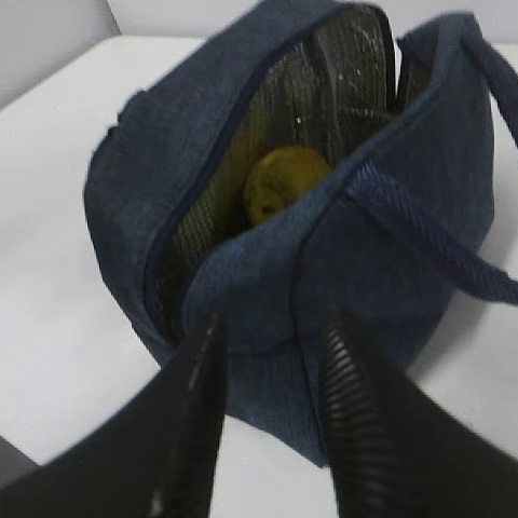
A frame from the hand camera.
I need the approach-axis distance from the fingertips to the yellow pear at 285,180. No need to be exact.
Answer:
9 in
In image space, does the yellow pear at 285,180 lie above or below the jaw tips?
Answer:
above
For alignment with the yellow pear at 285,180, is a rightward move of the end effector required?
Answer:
yes
